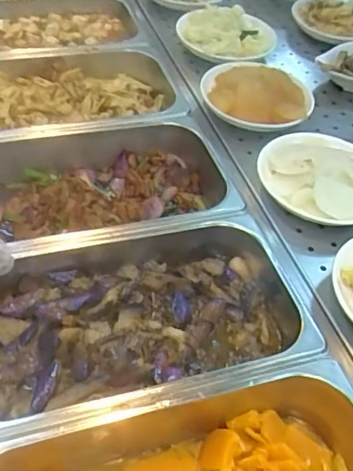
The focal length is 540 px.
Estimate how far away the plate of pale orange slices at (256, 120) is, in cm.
69.9
